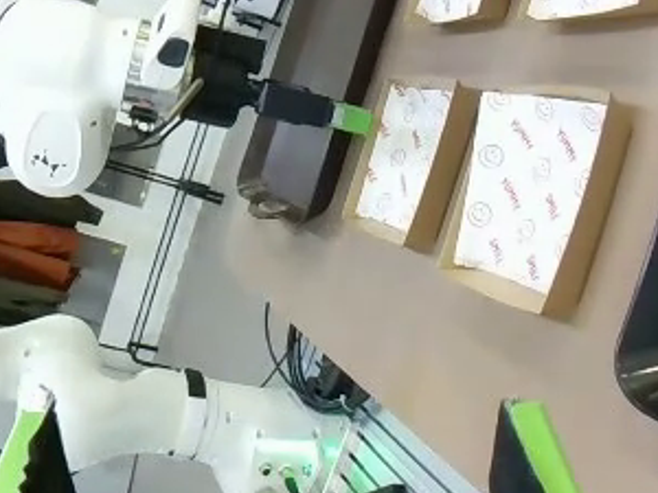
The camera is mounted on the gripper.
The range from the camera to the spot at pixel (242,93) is 683 mm.
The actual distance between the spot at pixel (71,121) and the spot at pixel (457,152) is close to 326 mm.
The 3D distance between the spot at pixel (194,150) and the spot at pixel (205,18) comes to 3636 mm.
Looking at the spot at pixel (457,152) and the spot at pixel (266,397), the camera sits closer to the spot at pixel (457,152).
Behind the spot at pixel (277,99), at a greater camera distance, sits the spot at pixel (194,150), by 3531 mm.
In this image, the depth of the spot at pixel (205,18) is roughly 658 mm.
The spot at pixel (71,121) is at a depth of 643 mm.
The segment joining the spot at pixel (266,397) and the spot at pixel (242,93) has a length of 481 mm.
